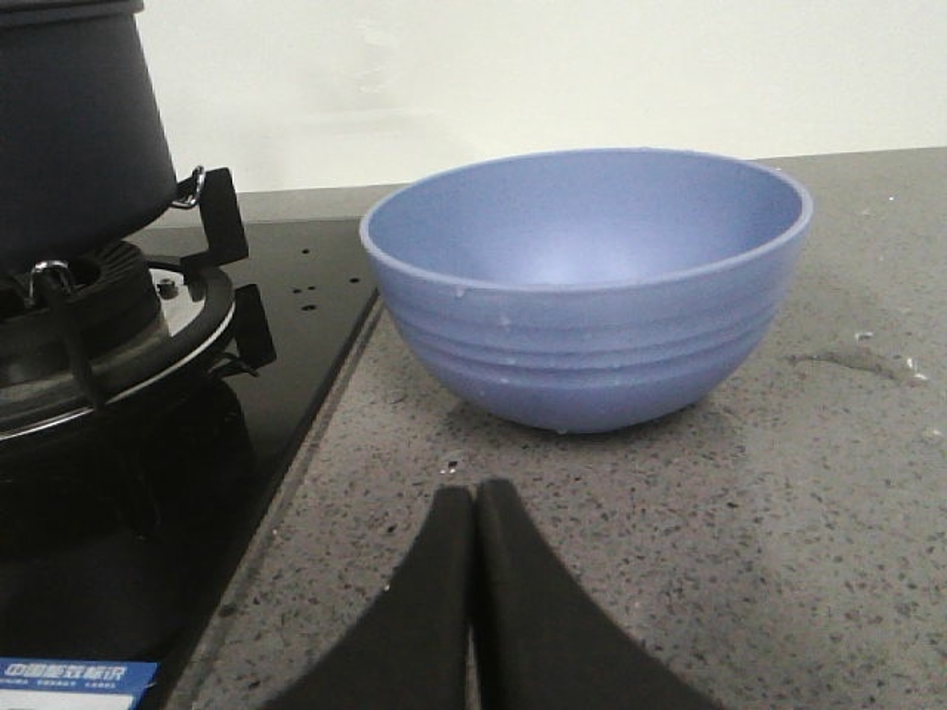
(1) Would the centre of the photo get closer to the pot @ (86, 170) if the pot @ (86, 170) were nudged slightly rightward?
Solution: yes
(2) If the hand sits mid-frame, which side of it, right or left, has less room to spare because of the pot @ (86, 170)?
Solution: left
